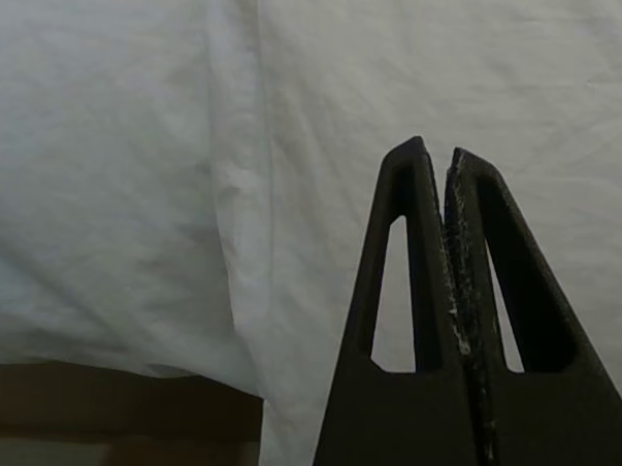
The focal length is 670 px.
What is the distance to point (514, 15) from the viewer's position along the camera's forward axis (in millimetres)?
262

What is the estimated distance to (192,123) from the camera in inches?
12.77

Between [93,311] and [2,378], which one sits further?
[2,378]

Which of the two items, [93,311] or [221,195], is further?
[93,311]

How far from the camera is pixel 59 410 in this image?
78.9 centimetres

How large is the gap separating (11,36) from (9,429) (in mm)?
627

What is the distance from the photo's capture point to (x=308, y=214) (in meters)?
0.276

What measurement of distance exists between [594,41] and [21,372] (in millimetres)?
670

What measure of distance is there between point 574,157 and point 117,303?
0.238m

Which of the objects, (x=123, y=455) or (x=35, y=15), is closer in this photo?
(x=35, y=15)

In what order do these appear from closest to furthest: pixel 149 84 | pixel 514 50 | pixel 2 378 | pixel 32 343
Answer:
pixel 514 50, pixel 149 84, pixel 32 343, pixel 2 378

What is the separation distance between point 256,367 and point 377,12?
6.37 inches

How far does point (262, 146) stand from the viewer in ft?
0.933

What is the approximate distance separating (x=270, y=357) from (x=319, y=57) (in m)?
0.130

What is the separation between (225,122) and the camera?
0.950ft

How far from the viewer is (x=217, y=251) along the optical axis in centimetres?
34.1

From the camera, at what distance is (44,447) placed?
0.823m

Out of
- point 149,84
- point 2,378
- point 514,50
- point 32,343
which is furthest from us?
point 2,378

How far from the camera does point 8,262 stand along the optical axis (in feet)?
1.222

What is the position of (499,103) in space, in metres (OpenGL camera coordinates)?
(0.076, 0.052, -0.258)

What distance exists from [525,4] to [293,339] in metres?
0.173

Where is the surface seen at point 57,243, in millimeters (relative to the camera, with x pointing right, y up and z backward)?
(-126, -5, -351)

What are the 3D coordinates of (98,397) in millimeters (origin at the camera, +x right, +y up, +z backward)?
(-222, -174, -744)
